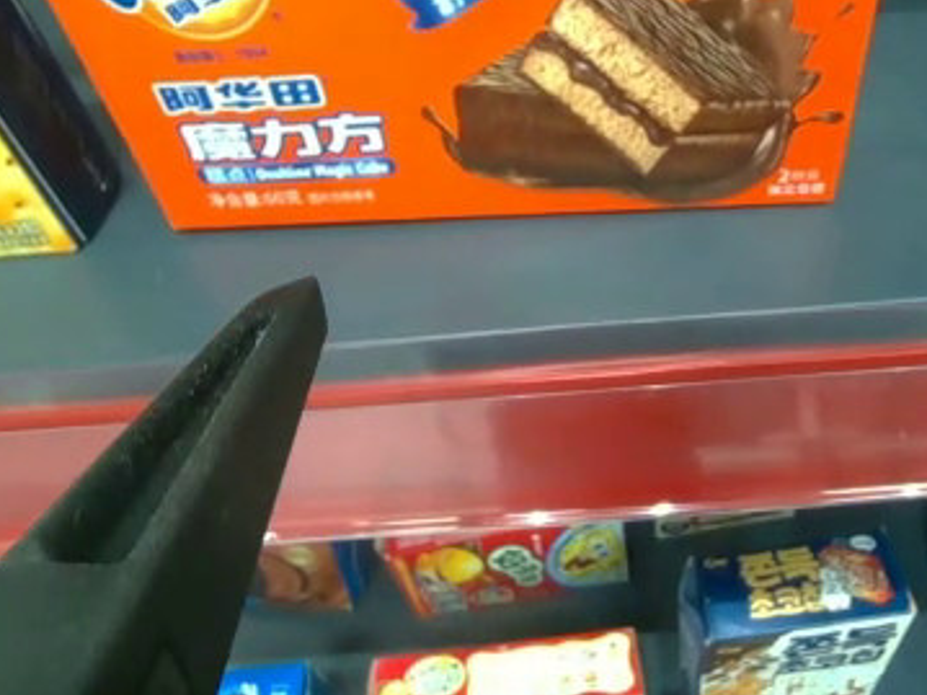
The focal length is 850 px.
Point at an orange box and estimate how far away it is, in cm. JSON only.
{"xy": [509, 45], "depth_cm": 17.7}
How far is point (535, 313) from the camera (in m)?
0.19
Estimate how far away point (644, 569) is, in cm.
53.6
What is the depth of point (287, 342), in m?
0.11
